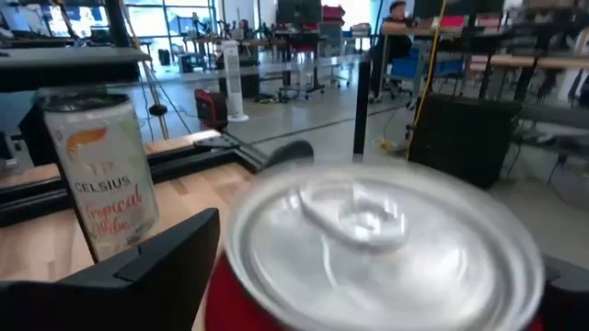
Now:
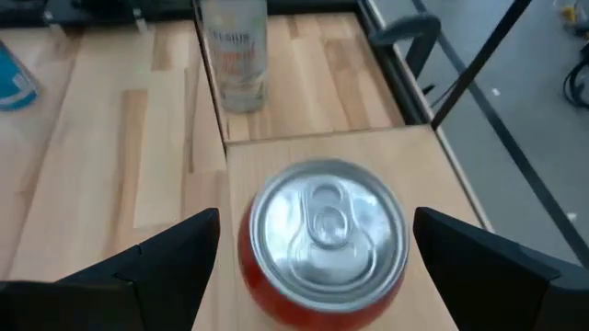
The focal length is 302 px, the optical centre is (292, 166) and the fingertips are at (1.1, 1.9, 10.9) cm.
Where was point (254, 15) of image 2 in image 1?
[132, 153]
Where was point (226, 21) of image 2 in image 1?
[98, 168]
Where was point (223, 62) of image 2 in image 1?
[101, 220]
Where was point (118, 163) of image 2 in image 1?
out of view
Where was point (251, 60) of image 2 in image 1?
[138, 206]
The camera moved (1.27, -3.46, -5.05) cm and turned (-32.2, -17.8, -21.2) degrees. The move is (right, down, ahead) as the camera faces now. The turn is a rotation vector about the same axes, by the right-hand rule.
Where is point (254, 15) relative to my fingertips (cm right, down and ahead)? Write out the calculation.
Match in image 1: (132, 153)
Lens distortion: small
Corrected for the turn = (132, 153) rotated by (32.2, 17.8, 21.2) degrees = (265, -80)
Parallax in y = -80 - 15 = -95 px
Pixels from centre = -80 - 166 = -246 px
Depth = (focal length * move down - pixels from centre * move ahead) / parallax = (302 * (-3.46) - (-246) * (-5.05)) / (-95) = (-1044.92 - 1242.3) / (-95) = -2287.22 / (-95) = 24.1 cm
Right of the camera: about -3.0 cm
Down from the camera: about -12.3 cm
Offset = (right, down, depth) - fingertips = (-3.0, -12.3, 24.1) - (1.1, 1.9, 10.9) = (-4.1, -14.2, 13.2) cm
Is that point where the fingertips would close? no
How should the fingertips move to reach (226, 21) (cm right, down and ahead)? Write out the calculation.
Match in image 1: (98, 168)
Lens distortion: small
Corrected for the turn = (98, 168) rotated by (32.2, 17.8, 21.2) degrees = (230, -70)
Parallax in y = -70 - 21 = -91 px
Pixels from centre = -70 - 166 = -236 px
Depth = (focal length * move down - pixels from centre * move ahead) / parallax = (302 * (-3.46) - (-236) * (-5.05)) / (-91) = (-1044.92 - 1191.8) / (-91) = -2236.72 / (-91) = 24.6 cm
Right of the camera = (x - centre x) * depth / focal length = (226 - 292) * 24.6 / 302 = -5.4 cm
Down from the camera = (y - centre y) * depth / focal length = (21 - 166) * 24.6 / 302 = -11.8 cm
Offset = (right, down, depth) - fingertips = (-5.4, -11.8, 24.6) - (1.1, 1.9, 10.9) = (-6.5, -13.7, 13.7) cm
Is that point where the fingertips would close? no
